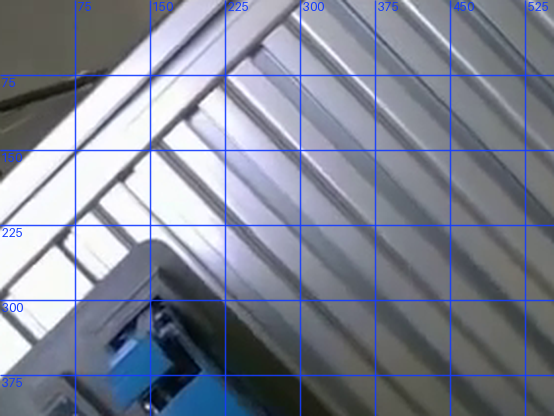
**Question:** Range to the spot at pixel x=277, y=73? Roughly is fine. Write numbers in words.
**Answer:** Fourteen inches.

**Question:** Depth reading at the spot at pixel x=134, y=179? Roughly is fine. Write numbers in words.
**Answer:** Fourteen inches.

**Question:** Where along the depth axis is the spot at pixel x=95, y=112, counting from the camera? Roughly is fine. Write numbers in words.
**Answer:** Fourteen inches.

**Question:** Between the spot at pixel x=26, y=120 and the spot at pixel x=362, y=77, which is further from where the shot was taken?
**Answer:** The spot at pixel x=26, y=120.

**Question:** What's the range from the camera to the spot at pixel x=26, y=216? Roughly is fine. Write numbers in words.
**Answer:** Thirteen inches.

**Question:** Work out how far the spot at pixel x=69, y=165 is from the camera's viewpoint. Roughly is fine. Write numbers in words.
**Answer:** Thirteen inches.

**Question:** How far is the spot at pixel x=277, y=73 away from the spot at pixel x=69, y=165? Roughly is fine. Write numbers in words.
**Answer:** Four inches.

